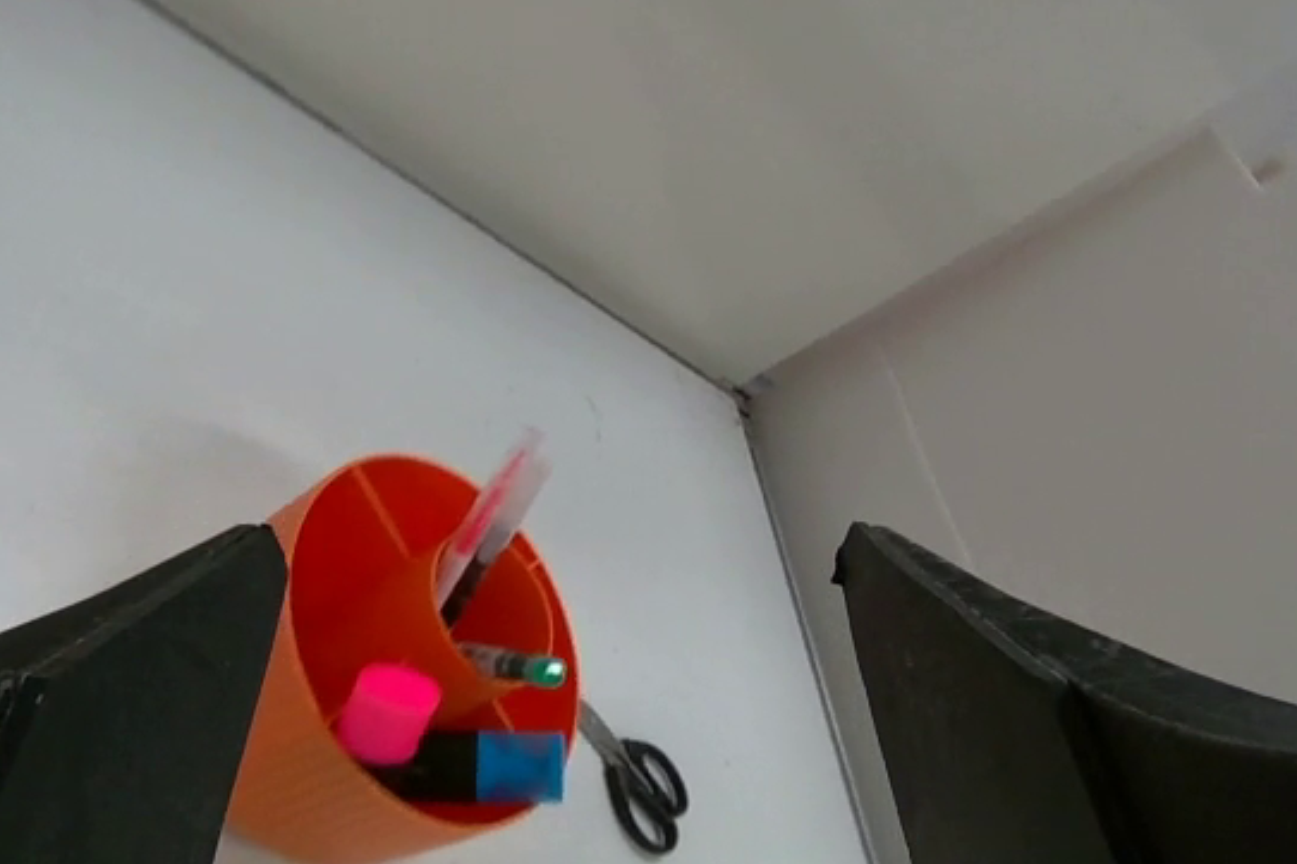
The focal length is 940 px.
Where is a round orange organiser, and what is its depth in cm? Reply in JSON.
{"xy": [364, 534], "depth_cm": 40.2}
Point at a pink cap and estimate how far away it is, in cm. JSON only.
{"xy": [391, 704], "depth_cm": 28.2}
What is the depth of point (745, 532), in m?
0.851
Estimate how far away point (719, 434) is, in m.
0.914
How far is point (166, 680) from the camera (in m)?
0.110
